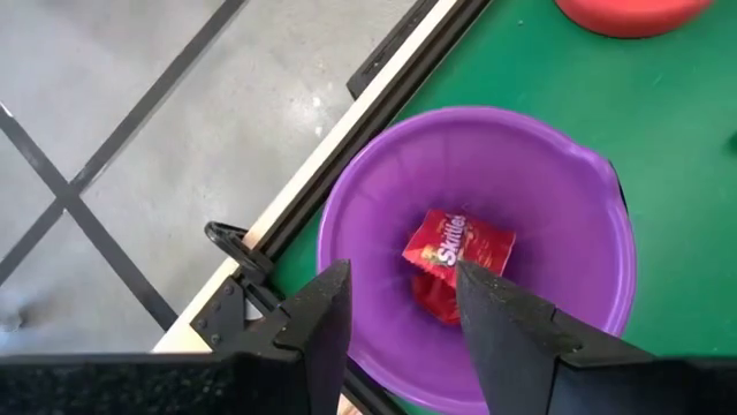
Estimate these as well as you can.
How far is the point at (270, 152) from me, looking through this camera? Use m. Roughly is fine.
1.31
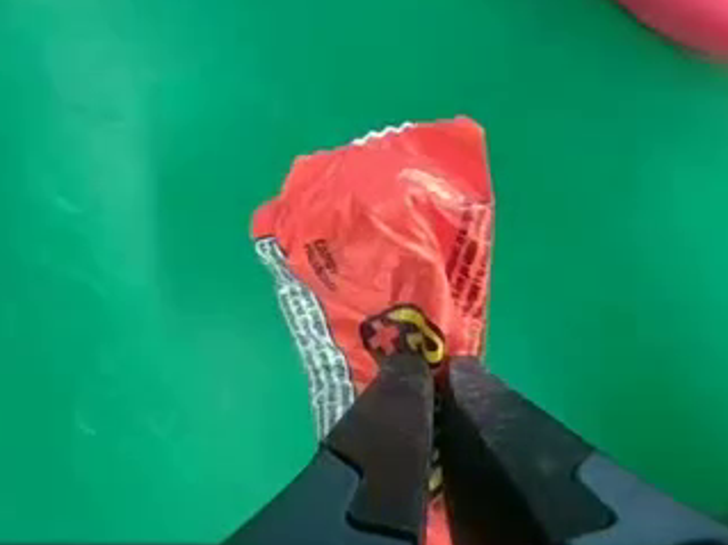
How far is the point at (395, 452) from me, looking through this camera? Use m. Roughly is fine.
0.07
